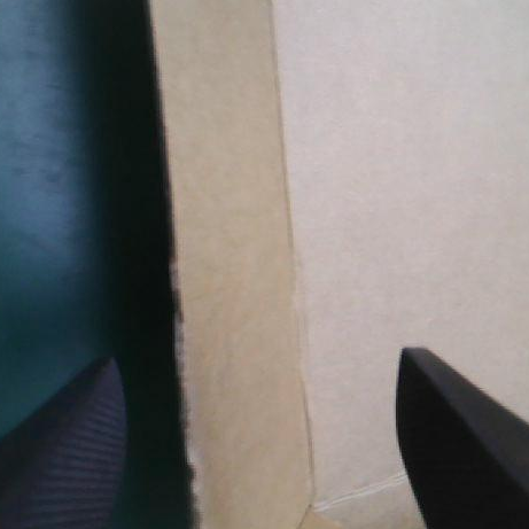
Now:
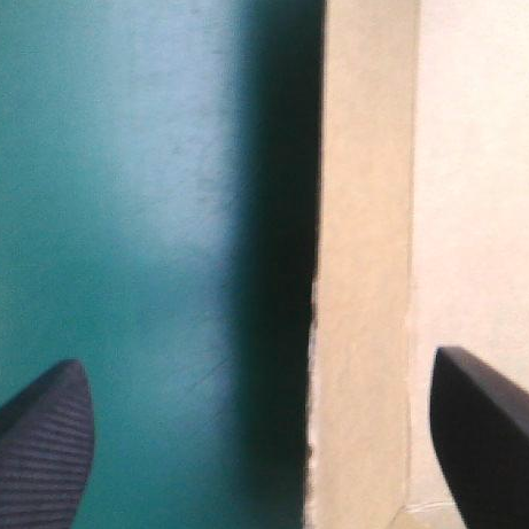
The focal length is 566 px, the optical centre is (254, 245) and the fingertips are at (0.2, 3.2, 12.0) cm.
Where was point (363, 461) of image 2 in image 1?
[259, 468]
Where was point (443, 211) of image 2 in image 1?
[323, 177]
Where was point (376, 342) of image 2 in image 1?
[261, 329]
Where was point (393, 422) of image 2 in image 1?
[289, 417]
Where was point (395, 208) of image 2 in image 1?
[266, 172]
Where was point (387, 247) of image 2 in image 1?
[262, 219]
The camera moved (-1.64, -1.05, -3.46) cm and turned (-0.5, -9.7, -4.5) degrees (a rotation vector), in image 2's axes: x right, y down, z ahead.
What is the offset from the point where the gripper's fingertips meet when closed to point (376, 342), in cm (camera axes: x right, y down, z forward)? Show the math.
In image 1: (261, 329)
Lens distortion: small
Corrected for the turn = (261, 329) rotated by (0.5, 9.7, 4.5) degrees = (351, 329)
Disparity in x = 351 - 376 = -25 px
Pixels from centre = 351 - 254 = 97 px
Depth = (focal length × move right - pixels from centre × move ahead) / disparity = (566 × (-1.64) - 97 × (-3.46)) / (-25) = (-928.24 - (-335.62)) / (-25) = -592.62 / (-25) = 23.7 cm
Right of the camera = (x - centre x) × depth / focal length = (376 - 254) × 23.7 / 566 = 5.1 cm
Down from the camera = (y - centre y) × depth / focal length = (342 - 245) × 23.7 / 566 = 4.1 cm
Offset = (right, down, depth) - fingertips = (5.1, 4.1, 23.7) - (0.2, 3.2, 12.0) = (4.9, 0.9, 11.7) cm
Would the fingertips close on that exact spot? no
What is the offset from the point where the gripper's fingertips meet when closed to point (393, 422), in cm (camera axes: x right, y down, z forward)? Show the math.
In image 1: (289, 417)
Lens distortion: small
Corrected for the turn = (289, 417) rotated by (0.5, 9.7, 4.5) degrees = (373, 422)
Disparity in x = 373 - 393 = -20 px
Pixels from centre = 373 - 254 = 119 px
Depth = (focal length × move right - pixels from centre × move ahead) / disparity = (566 × (-1.64) - 119 × (-3.46)) / (-20) = (-928.24 - (-411.74)) / (-20) = -516.5 / (-20) = 25.8 cm
Right of the camera = (x - centre x) × depth / focal length = (393 - 254) × 25.8 / 566 = 6.3 cm
Down from the camera = (y - centre y) × depth / focal length = (422 - 245) × 25.8 / 566 = 8.1 cm
Offset = (right, down, depth) - fingertips = (6.3, 8.1, 25.8) - (0.2, 3.2, 12.0) = (6.1, 4.9, 13.8) cm
Would the fingertips close on that exact spot? no
